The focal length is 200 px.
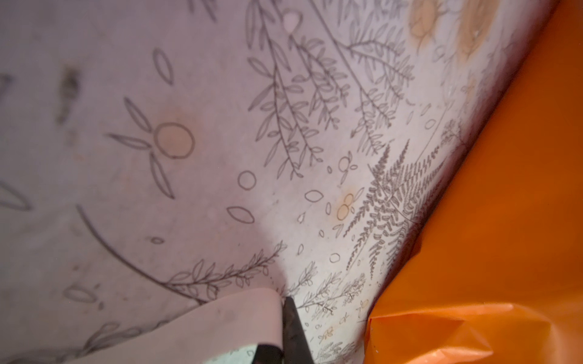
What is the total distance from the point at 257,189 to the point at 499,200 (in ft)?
0.523

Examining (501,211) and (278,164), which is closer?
(278,164)

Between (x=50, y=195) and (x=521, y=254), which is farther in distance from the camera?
(x=521, y=254)

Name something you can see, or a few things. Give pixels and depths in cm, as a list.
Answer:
- cone (505, 236): 12.3 cm

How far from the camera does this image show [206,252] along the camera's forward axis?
6.5 cm

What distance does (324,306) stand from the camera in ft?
0.413

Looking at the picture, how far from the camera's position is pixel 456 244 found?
0.453 feet

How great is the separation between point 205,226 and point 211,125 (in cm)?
2.8

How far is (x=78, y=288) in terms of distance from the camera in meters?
0.048

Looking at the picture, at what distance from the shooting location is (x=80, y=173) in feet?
0.136

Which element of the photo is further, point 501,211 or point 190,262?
point 501,211

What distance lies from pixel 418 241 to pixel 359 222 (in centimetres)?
8.8

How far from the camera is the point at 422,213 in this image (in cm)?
16.8

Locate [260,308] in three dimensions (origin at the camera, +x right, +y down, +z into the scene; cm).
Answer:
(-0.9, 4.4, 8.1)

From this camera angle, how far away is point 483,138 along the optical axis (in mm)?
156

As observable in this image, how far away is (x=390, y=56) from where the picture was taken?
0.265 ft

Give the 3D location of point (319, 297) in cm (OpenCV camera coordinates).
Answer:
(2.1, 5.8, 11.8)

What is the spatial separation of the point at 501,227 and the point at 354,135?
12.0cm
